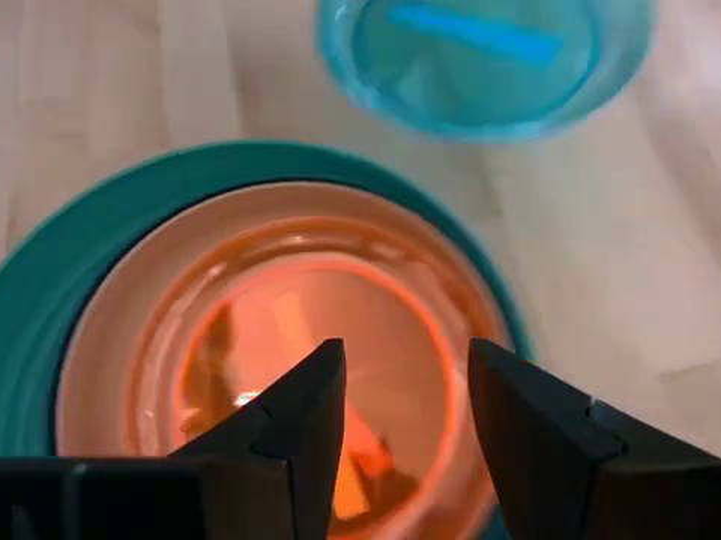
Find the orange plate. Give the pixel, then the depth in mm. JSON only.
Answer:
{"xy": [290, 345], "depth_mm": 225}

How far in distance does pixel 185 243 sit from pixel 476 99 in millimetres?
204

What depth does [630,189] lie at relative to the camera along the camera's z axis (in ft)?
0.948

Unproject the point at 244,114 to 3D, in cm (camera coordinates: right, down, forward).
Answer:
(-7.4, -9.8, 31.0)

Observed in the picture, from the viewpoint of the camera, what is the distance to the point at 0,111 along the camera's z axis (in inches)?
12.24

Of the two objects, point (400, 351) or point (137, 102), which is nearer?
point (400, 351)

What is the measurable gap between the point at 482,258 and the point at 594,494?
0.565 feet

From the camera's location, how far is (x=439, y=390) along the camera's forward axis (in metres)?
0.213

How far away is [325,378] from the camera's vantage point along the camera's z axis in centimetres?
8.3

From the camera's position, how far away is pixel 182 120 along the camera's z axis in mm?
308

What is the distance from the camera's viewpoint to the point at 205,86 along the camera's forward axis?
1.050 ft

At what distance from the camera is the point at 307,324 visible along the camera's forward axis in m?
0.229

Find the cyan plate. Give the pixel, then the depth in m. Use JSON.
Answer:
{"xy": [482, 54], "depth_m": 0.331}

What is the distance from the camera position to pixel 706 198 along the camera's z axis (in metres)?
0.286

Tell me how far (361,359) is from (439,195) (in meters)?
0.116

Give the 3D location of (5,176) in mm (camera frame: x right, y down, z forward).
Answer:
(-211, -56, 291)

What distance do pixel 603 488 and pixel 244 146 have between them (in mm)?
231

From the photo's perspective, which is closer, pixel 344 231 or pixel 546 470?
pixel 546 470

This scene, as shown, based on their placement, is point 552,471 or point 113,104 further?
point 113,104
